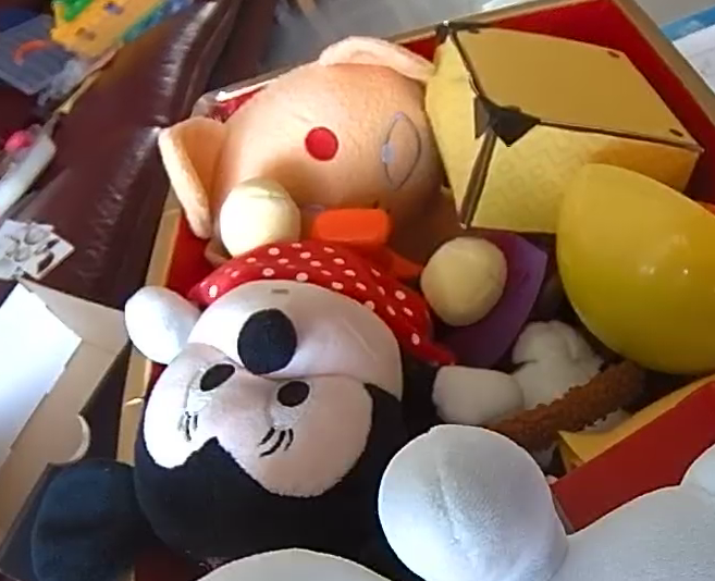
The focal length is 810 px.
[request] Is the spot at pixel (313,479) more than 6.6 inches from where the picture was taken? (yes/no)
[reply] yes
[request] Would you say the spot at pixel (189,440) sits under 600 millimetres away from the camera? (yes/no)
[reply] yes
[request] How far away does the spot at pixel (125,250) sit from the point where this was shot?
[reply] about 136.7 centimetres
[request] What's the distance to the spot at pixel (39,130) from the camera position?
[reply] about 174.5 centimetres
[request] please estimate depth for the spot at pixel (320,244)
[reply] about 33.6 centimetres
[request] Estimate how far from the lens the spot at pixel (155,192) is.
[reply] about 154.4 centimetres
